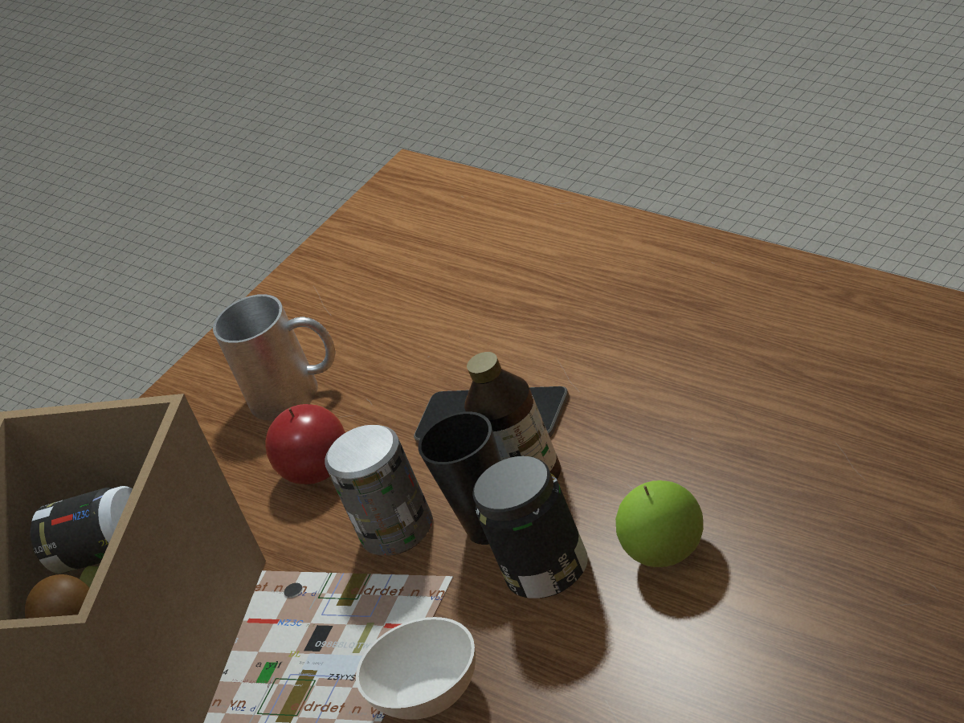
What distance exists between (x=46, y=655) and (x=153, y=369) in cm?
207.2

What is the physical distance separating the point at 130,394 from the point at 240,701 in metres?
1.912

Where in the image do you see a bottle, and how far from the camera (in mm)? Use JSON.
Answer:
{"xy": [509, 411], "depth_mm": 3167}

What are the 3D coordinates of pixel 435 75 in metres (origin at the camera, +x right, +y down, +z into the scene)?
(-0.074, -0.460, 5.411)

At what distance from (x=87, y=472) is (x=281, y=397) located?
273 millimetres

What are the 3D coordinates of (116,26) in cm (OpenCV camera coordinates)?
(-63.6, -58.4, 586.5)

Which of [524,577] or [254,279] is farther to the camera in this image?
[254,279]

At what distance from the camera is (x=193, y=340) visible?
5058 millimetres

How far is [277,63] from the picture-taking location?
18.354ft

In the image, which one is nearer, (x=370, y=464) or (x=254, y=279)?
(x=370, y=464)

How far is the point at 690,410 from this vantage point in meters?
3.251

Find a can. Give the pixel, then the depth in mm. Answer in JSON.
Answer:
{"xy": [378, 490], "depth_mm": 3173}

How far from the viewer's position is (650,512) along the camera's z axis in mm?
3044

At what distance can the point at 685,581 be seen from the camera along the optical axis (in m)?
3.065

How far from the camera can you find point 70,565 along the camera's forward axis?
3.167 metres

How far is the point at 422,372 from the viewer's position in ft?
11.269

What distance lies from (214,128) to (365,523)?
238.3cm

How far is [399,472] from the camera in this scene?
3180mm

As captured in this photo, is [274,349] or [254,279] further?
[254,279]
